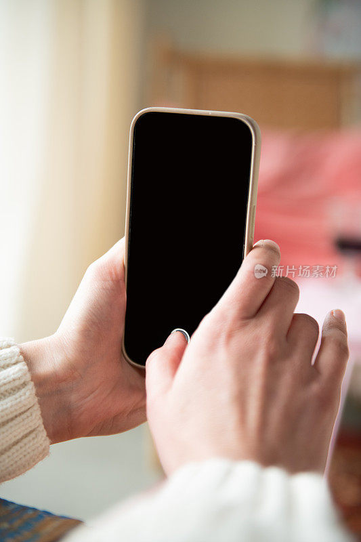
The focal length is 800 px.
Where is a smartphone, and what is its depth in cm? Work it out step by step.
Pixel: (185, 219)
Endpoints: (143, 365), (208, 111)
Size in pixels = √((208 − 143)² + (365 − 111)²) = 262 px
Actual size ≈ 14.4 cm
Distance = focal length × actual size ÷ size in pixels = 800 × 14.4 ÷ 262 = 44.0 cm
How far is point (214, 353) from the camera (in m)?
0.367
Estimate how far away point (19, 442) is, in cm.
41.4
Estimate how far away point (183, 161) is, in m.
0.433
